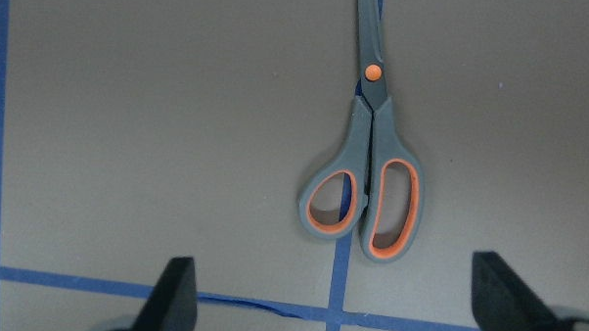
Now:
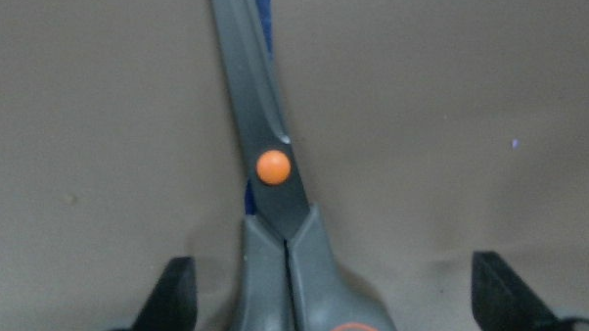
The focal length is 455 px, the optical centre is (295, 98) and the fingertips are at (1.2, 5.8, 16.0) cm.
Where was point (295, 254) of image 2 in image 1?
[376, 118]
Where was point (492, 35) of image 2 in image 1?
[495, 27]
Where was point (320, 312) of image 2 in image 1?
[384, 150]
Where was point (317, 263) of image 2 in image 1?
[387, 125]
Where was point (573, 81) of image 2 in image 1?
[537, 57]
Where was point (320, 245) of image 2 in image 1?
[389, 116]
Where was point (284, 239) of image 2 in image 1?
[372, 110]
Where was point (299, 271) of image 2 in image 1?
[377, 127]
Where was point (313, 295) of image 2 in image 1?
[382, 140]
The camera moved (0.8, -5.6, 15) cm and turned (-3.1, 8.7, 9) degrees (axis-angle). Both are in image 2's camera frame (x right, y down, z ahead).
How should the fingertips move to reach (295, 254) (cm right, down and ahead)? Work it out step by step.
In image 1: (376, 118)
Lens distortion: small
Without the rotation = (376, 118) rotated by (3.1, -8.7, -9) degrees = (306, 86)
Disparity in y = 86 - 254 = -168 px
Pixels from centre = 86 - 98 = -12 px
Depth = (focal length * move down - pixels from centre * move ahead) / disparity = (455 * (-5.6) - (-12) * 15) / (-168) = (-2548 - (-180)) / (-168) = -2368 / (-168) = 14.1 cm
Right of the camera = (x - centre x) * depth / focal length = (295 - 295) * 14.1 / 455 = 0.0 cm
Down from the camera = (y - centre y) * depth / focal length = (254 - 98) * 14.1 / 455 = 4.8 cm
Offset = (right, down, depth) - fingertips = (0.0, 4.8, 14.1) - (1.2, 5.8, 16.0) = (-1.2, -1.0, -1.9) cm
Would closing now pinch that exact spot? maybe
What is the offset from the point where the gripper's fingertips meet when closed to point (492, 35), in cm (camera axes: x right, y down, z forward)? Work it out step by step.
In image 1: (495, 27)
Lens distortion: small
Without the rotation = (495, 27) rotated by (3.1, -8.7, -9) degrees = (405, -18)
Disparity in x = 405 - 492 = -87 px
Pixels from centre = 405 - 295 = 110 px
Depth = (focal length * move right - pixels from centre * move ahead) / disparity = (455 * 0.8 - 110 * 15) / (-87) = (364 - 1650) / (-87) = -1286 / (-87) = 14.8 cm
Right of the camera = (x - centre x) * depth / focal length = (492 - 295) * 14.8 / 455 = 6.4 cm
Down from the camera = (y - centre y) * depth / focal length = (35 - 98) * 14.8 / 455 = -2.0 cm
Offset = (right, down, depth) - fingertips = (6.4, -2.0, 14.8) - (1.2, 5.8, 16.0) = (5.2, -7.8, -1.2) cm
Would closing now pinch that exact spot? no
